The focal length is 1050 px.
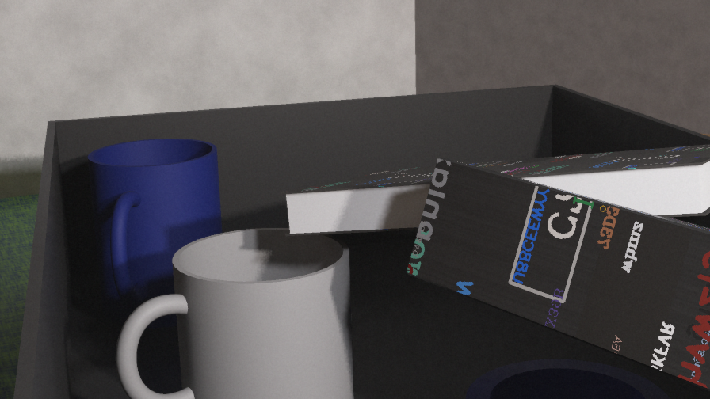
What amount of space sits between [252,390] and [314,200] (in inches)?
3.88

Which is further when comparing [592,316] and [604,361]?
[604,361]

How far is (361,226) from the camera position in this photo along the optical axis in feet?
1.689

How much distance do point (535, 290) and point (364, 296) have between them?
0.319 m

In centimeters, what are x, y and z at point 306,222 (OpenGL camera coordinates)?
(-2.5, -1.2, -52.9)

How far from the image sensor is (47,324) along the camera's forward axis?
0.429 m

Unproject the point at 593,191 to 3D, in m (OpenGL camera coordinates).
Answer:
(0.105, 0.004, -0.461)

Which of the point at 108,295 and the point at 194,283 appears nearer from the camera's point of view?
the point at 194,283

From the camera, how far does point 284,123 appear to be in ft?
2.621

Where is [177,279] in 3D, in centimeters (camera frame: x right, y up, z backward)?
(-8.9, -4.0, -52.1)

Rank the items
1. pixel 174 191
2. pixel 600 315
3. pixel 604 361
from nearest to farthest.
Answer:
1. pixel 600 315
2. pixel 604 361
3. pixel 174 191

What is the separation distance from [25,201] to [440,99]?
43.5 cm

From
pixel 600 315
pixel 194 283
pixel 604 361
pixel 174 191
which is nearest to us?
pixel 600 315

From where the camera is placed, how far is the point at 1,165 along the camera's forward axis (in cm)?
101.6

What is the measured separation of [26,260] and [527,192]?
20.87 inches

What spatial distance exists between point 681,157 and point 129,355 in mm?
275

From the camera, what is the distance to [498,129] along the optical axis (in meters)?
0.845

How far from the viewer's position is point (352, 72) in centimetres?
114.9

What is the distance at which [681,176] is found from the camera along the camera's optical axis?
17.44 inches

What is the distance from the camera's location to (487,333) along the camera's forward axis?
0.656 m

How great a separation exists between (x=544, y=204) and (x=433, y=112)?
1.369ft

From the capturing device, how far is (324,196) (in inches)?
20.57

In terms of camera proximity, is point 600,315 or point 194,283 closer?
point 600,315
